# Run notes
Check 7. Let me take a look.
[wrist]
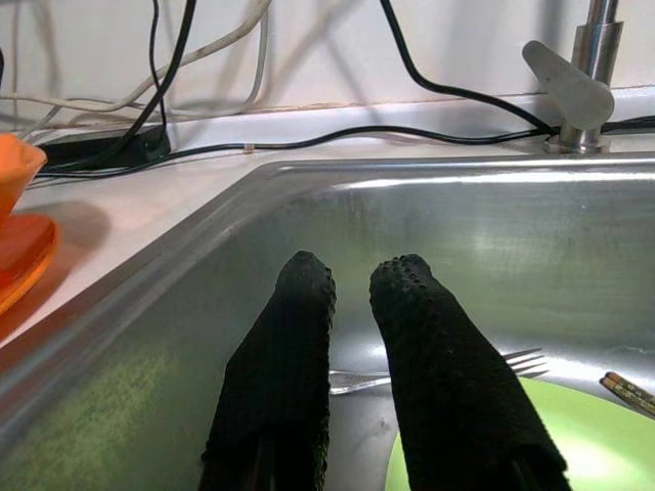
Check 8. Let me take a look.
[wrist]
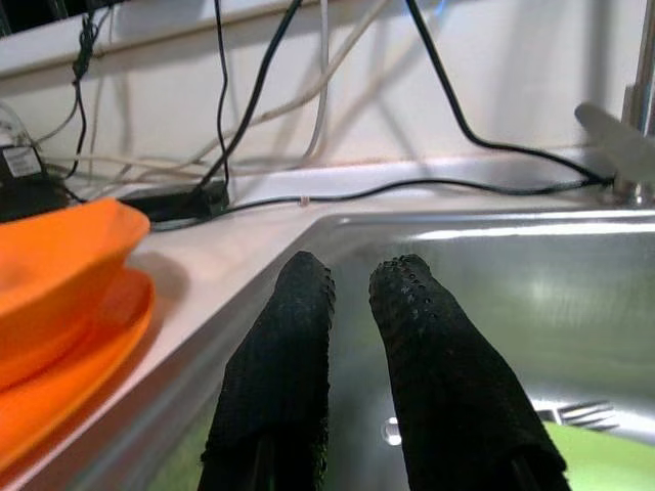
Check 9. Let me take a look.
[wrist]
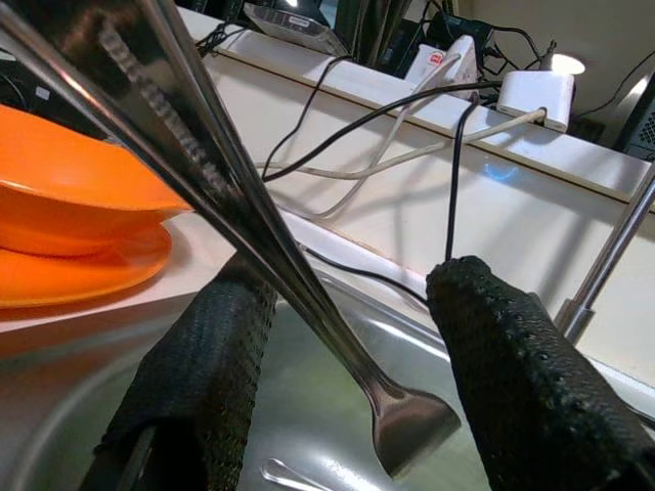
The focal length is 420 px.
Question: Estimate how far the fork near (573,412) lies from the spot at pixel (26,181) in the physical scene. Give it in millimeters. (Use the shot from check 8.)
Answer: 676

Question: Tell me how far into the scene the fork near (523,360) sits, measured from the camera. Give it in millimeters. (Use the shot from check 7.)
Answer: 340

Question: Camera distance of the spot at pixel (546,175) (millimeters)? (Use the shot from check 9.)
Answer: 442

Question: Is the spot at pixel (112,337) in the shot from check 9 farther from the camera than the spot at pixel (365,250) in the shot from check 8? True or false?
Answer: false

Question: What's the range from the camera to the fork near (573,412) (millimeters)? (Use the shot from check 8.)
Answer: 336

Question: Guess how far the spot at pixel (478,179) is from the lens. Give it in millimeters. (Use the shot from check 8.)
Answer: 399

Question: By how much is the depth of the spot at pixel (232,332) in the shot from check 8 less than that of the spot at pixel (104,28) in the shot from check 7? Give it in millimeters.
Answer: 207

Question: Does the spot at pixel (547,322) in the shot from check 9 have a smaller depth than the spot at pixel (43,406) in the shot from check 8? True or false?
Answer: true

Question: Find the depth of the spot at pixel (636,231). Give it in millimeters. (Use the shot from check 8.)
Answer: 292

